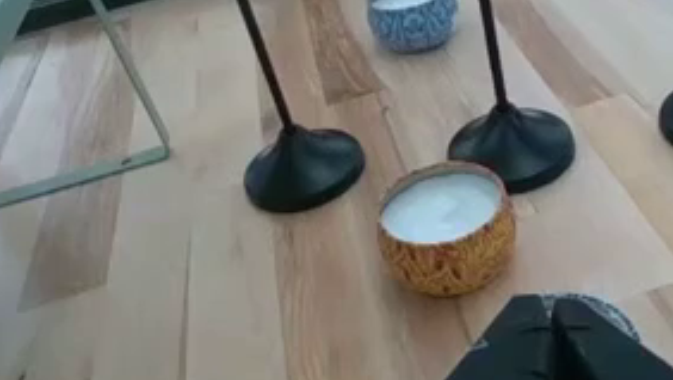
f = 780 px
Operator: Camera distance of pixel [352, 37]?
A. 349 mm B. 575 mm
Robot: B
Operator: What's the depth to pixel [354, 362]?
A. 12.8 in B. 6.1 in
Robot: A
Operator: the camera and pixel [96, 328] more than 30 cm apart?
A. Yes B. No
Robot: A
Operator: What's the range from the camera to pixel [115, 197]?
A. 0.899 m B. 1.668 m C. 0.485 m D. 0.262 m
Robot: C
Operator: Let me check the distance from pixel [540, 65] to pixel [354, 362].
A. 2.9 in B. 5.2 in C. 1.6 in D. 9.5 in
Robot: D
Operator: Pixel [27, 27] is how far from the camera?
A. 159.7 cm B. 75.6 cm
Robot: B
